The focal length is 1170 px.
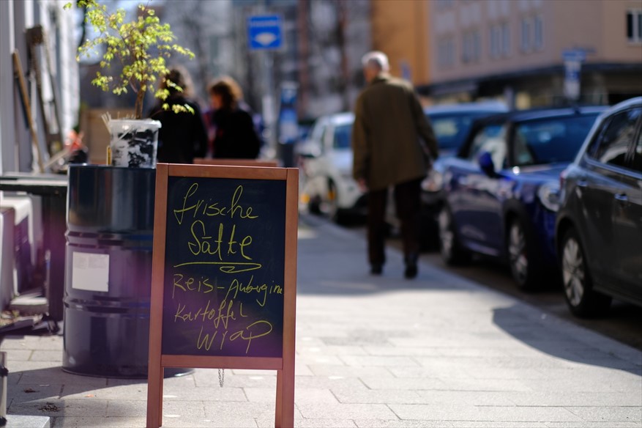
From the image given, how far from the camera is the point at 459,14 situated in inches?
2333

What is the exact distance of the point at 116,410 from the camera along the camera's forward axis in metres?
5.51

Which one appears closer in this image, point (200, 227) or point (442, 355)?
point (200, 227)

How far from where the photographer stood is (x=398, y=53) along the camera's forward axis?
229ft

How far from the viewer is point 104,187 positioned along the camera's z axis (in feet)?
19.9

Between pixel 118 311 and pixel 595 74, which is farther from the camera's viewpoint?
pixel 595 74

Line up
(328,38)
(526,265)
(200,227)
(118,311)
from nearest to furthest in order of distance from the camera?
(200,227), (118,311), (526,265), (328,38)

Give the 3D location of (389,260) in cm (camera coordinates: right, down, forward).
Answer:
(80, 55, 1371)

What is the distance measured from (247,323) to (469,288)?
6158 millimetres

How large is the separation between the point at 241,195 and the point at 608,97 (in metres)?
11.3

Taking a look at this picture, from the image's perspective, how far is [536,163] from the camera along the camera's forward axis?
36.8ft

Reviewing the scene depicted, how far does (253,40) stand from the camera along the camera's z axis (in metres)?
19.8

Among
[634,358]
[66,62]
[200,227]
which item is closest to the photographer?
[200,227]

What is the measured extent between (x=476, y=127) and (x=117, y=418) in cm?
804

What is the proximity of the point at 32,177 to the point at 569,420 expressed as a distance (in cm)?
430

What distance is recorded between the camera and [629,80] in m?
15.1

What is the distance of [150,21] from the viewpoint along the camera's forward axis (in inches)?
250

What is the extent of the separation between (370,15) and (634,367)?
61697 mm

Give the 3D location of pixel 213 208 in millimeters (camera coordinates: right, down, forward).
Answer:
(-473, -24, 5133)

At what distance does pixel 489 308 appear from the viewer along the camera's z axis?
9.66 metres

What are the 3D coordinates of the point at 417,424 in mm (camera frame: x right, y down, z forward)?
(458, 997, 5535)

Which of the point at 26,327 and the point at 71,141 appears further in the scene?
the point at 71,141

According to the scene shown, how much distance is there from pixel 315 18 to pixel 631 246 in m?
73.4
